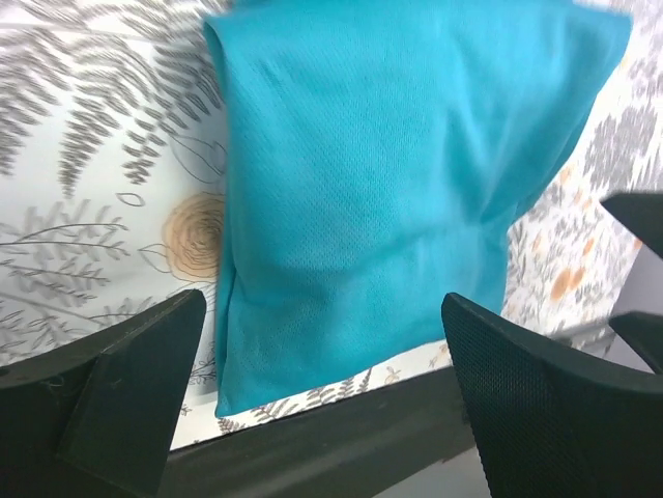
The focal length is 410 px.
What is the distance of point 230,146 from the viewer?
0.444ft

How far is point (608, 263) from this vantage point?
1.668 ft

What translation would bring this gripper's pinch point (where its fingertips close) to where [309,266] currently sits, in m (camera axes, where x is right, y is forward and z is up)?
(-0.004, 0.014, 0.013)

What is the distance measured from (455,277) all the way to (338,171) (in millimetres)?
120

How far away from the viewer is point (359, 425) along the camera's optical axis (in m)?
0.299

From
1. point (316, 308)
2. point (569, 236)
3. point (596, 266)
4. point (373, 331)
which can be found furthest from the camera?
point (596, 266)

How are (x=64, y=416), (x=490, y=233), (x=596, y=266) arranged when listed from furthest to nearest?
1. (x=596, y=266)
2. (x=490, y=233)
3. (x=64, y=416)

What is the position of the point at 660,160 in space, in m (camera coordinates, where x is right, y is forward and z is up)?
(0.407, 0.485, 0.112)

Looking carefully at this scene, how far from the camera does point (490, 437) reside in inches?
4.17

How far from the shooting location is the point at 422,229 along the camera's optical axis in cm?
19.7

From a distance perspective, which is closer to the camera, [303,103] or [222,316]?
[303,103]

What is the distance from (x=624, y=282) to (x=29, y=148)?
2.308 feet

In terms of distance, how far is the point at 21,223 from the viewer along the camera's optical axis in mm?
133

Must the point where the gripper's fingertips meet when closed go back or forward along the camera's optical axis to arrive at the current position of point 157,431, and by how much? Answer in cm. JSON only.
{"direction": "back", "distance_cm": 3.7}

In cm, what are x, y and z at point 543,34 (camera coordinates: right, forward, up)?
(10.6, 19.4, 10.5)

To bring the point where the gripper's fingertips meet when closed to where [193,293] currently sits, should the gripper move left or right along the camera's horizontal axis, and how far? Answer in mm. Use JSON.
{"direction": "left", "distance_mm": 45}

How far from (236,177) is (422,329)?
0.457ft

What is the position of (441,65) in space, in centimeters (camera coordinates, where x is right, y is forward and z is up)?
(4.8, 16.4, 7.6)

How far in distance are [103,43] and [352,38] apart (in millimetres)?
82

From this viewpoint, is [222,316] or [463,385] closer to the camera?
[463,385]

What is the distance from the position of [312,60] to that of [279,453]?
0.227 meters

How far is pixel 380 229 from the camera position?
174 millimetres

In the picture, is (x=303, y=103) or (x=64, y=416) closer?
(x=64, y=416)

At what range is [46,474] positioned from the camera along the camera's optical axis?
0.227 feet

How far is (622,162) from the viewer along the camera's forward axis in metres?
0.417

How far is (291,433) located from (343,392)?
0.139ft

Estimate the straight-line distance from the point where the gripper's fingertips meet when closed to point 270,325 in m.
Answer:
0.041
